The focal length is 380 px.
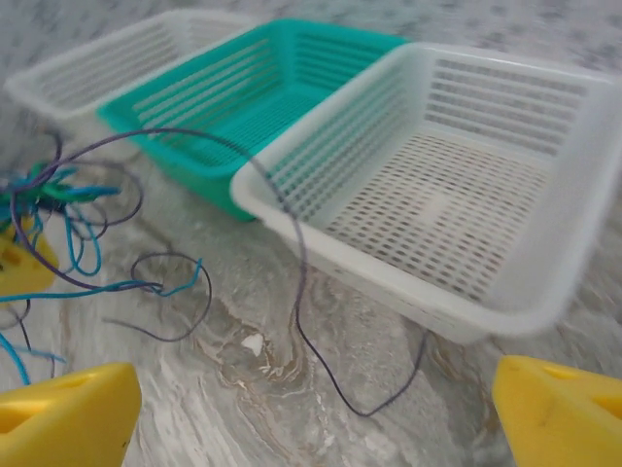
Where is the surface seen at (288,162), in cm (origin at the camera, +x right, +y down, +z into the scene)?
(-2.3, -6.8, 36.6)

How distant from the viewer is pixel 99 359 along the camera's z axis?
1.131ft

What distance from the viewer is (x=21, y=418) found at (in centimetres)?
7.2

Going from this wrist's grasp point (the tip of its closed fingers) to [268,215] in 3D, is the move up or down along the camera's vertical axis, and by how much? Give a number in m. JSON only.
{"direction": "up", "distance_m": 0.050}

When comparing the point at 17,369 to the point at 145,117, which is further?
the point at 145,117

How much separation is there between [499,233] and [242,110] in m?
0.430

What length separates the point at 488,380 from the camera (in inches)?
11.58

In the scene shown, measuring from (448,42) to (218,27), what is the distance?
0.415 metres

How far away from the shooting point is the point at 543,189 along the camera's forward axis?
0.419m

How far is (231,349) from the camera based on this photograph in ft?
1.105

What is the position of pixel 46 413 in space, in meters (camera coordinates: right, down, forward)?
(-0.048, 0.032, 0.067)

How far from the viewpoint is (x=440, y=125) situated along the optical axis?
50.8 cm

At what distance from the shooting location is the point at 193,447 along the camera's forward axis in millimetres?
285

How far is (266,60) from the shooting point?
620mm

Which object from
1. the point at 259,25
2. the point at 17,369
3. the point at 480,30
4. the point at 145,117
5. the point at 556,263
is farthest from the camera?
the point at 259,25

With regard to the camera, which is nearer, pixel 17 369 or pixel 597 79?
pixel 17 369

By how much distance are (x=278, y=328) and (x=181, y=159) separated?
0.186m

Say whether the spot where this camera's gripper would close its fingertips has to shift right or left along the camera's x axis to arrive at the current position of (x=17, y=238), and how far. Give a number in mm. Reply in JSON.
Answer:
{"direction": "left", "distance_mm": 163}

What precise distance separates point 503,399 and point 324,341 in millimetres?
251

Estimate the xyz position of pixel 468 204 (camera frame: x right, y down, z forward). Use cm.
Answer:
(17.1, -3.2, 41.4)

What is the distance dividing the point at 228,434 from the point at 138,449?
71 mm

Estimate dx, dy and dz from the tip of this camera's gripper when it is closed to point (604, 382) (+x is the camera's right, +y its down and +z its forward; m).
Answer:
(0.057, -0.006, -0.019)

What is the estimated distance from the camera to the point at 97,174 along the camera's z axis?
0.555 m

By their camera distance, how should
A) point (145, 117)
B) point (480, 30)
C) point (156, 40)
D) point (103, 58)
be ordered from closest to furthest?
point (480, 30) < point (145, 117) < point (103, 58) < point (156, 40)

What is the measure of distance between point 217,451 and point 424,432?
15.4 centimetres

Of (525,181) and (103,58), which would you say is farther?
(103,58)

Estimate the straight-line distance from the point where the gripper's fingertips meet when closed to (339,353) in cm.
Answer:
24.0
